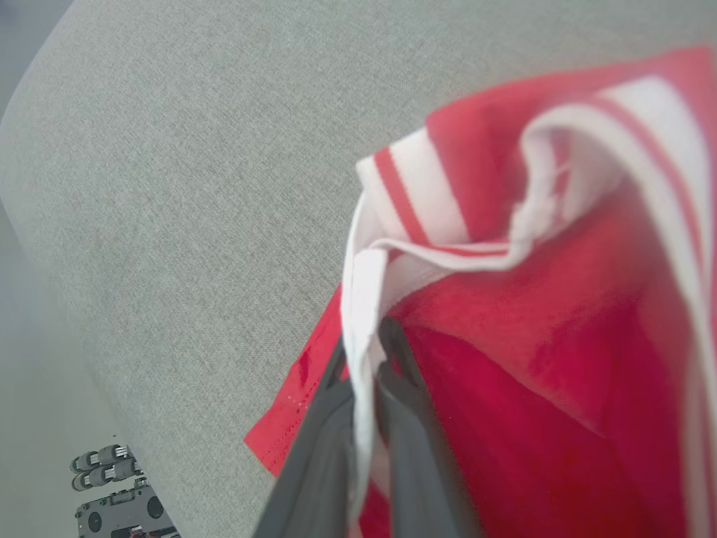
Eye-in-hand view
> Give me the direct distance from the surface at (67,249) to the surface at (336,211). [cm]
18 cm
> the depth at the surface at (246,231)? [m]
0.18 m
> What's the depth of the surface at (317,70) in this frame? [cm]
19 cm
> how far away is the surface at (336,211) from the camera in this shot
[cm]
16 cm
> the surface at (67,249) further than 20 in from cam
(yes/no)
no
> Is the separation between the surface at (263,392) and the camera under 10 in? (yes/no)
yes
